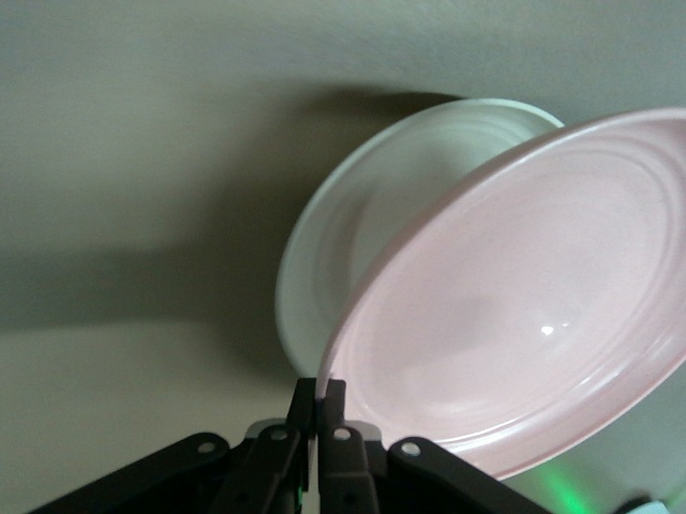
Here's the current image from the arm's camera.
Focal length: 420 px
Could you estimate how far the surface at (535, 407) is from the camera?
~21.4 cm.
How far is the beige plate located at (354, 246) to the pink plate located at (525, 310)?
~8.5 cm.
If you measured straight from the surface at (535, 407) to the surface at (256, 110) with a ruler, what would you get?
~19.9 cm.
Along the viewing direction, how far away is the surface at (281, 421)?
~13.0 cm.
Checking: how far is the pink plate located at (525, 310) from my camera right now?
~17.7 cm.
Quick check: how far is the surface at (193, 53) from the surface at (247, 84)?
~2.3 cm.
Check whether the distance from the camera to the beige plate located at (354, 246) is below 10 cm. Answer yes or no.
No.
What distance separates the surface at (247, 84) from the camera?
~17.1 cm.
